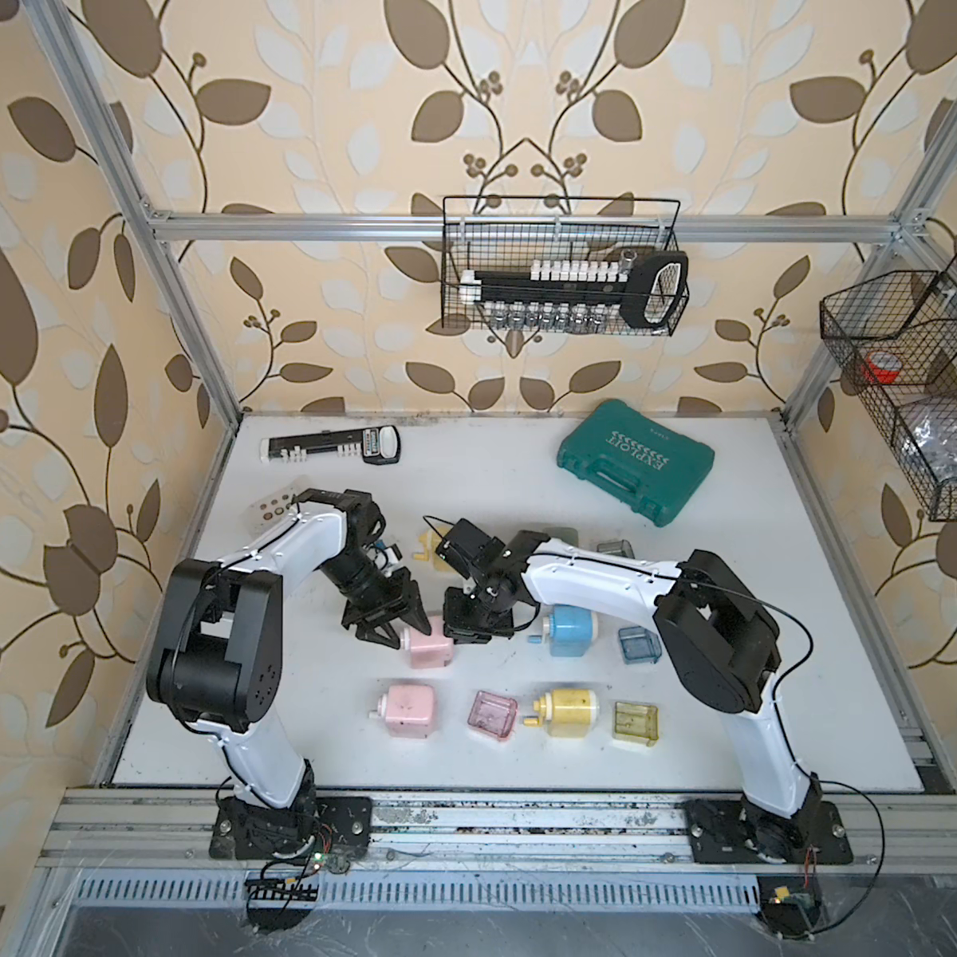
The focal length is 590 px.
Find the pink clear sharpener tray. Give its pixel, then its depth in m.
(488, 712), 0.854 m
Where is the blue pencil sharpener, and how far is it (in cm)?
(573, 630), 84.8 cm
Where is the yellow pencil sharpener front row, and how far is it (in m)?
(567, 712), 0.776 m
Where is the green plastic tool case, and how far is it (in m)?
(655, 467), 1.072 m
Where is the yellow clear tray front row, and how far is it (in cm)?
(634, 720), 84.8 cm
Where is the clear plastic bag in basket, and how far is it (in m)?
(941, 440), 0.712 m
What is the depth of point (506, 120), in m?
0.828
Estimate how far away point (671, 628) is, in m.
0.509
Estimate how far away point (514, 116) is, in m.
0.822
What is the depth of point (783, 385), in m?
1.204
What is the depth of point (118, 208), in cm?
89.4
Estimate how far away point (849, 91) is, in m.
0.798
